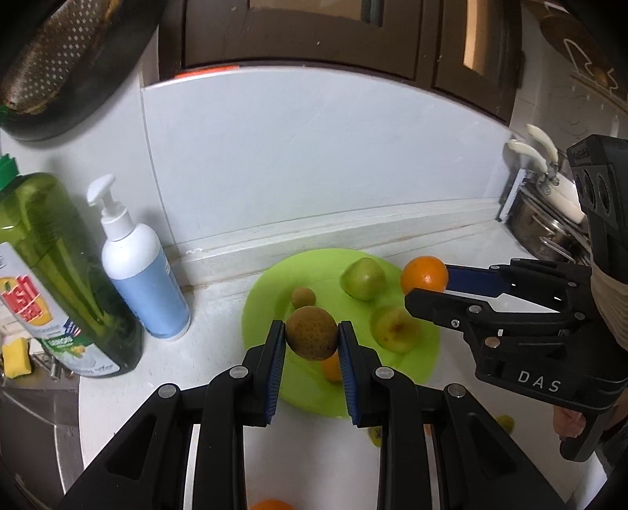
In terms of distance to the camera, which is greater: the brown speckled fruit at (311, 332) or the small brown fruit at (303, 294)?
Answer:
the small brown fruit
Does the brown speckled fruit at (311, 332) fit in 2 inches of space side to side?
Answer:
yep
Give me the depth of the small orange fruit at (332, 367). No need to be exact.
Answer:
about 8 inches
